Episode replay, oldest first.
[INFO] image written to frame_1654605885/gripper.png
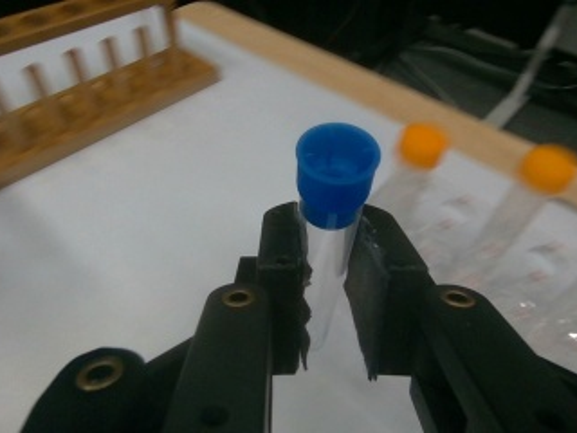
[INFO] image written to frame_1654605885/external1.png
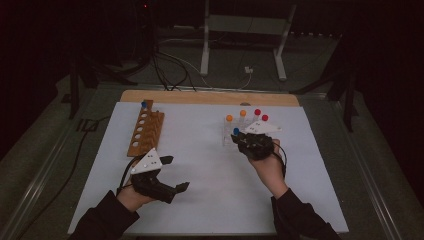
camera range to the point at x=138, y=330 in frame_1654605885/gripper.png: 23.1 centimetres
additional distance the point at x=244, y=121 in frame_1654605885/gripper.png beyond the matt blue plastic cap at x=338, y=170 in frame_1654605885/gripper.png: 29.9 centimetres
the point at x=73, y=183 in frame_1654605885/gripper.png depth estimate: 30.4 centimetres
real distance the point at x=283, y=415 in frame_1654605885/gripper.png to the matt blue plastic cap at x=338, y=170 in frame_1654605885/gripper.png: 17.9 centimetres
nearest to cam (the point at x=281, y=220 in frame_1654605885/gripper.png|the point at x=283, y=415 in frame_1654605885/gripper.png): the point at x=281, y=220 in frame_1654605885/gripper.png
